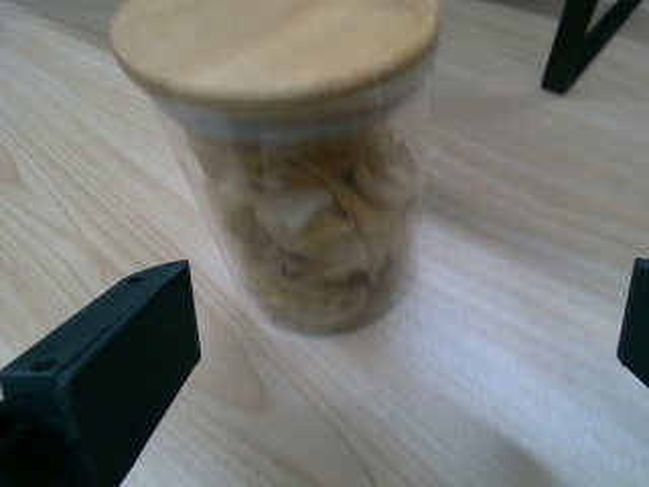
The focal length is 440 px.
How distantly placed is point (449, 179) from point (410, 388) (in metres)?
0.098

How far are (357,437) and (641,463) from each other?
0.081 metres

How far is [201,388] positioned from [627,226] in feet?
0.565

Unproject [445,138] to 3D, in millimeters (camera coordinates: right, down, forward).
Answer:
(60, -51, 212)

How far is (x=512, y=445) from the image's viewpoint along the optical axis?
0.123m

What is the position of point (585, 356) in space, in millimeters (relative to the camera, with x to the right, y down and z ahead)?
(85, 37, 137)

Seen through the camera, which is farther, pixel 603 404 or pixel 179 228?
pixel 179 228

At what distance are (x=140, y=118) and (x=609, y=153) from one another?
0.779 feet

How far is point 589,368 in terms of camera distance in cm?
13.4

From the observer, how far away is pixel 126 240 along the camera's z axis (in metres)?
0.188

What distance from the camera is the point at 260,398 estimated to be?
0.460ft

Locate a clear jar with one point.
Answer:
[311, 191]

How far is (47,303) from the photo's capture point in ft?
0.565

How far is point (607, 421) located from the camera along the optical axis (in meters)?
0.124

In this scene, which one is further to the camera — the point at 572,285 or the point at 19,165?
the point at 19,165

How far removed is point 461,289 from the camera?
0.158 meters

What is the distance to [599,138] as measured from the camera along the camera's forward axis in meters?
0.203
